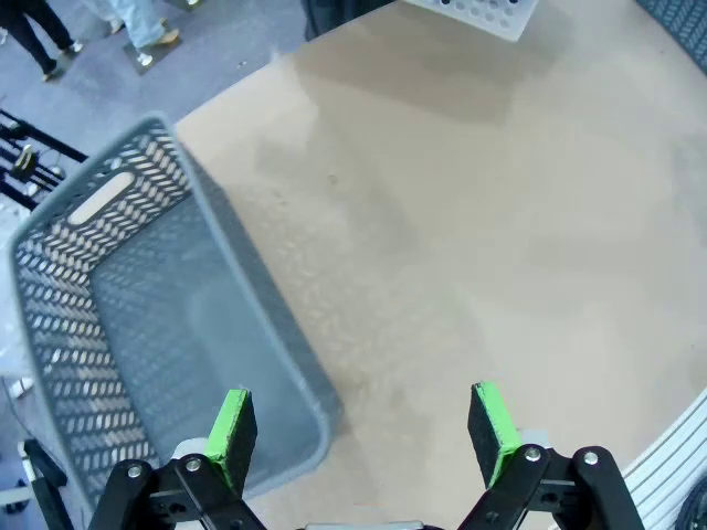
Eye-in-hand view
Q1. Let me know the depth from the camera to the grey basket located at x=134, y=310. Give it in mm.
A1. Around 388 mm.

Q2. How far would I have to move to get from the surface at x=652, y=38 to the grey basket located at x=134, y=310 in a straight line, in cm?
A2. About 76.0 cm, straight-line.

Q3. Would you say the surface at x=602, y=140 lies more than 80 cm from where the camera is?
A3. Nope.

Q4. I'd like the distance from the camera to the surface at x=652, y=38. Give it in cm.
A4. That's 37.8 cm.

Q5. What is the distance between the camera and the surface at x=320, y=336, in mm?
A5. The camera is 357 mm from the surface at x=320, y=336.

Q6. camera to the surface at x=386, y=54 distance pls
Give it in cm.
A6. That's 41.9 cm.

